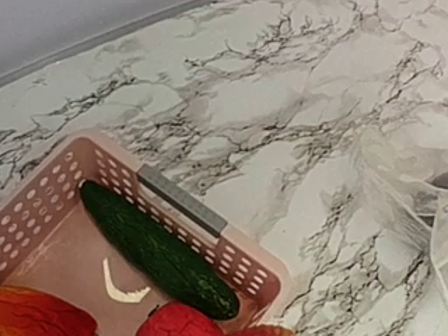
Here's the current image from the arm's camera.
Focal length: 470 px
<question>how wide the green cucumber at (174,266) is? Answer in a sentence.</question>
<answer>The physical width of the green cucumber at (174,266) comes out to 3.8 centimetres.</answer>
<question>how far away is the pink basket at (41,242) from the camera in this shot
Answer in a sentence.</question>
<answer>The camera is separated from the pink basket at (41,242) by 41.1 centimetres.</answer>
